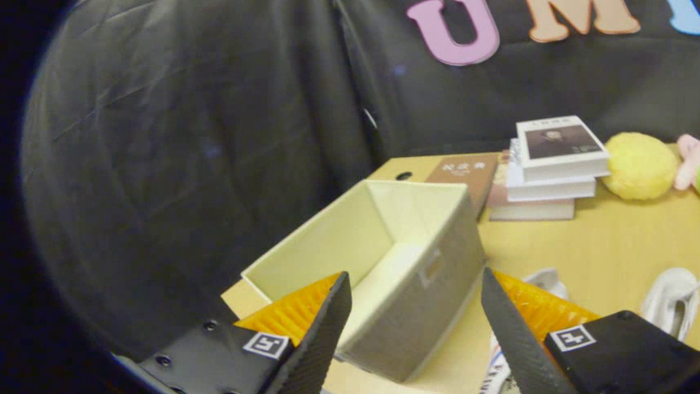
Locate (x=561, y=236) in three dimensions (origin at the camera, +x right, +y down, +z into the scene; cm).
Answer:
(33.2, 8.5, 32.8)

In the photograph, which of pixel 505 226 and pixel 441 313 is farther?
pixel 505 226

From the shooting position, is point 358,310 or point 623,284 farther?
point 358,310

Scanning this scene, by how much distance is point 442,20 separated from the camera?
2.188 feet

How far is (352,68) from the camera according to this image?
3.283 feet

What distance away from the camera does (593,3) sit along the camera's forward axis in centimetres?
28.7

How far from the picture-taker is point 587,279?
0.23 m

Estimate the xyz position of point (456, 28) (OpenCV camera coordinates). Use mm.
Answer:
(311, -635, 654)

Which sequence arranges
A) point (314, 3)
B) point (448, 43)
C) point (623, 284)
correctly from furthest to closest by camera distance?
1. point (314, 3)
2. point (448, 43)
3. point (623, 284)

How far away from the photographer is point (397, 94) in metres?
0.95

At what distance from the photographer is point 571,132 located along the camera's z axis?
15.62 inches

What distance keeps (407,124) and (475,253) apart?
797mm

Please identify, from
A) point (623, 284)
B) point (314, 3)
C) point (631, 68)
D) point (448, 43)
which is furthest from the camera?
point (314, 3)

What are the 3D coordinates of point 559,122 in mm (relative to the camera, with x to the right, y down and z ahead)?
(494, -201, 471)

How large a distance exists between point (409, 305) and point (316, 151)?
85.8 centimetres

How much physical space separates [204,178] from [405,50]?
2.813 ft

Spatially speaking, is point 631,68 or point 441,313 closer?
point 441,313

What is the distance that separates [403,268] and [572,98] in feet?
2.44

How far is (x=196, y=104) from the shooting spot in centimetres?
69.7

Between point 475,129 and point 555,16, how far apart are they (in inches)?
21.12

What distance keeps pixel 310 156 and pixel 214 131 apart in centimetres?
38.0

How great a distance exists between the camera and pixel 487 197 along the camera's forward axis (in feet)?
1.58

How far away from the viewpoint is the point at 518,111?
689 mm
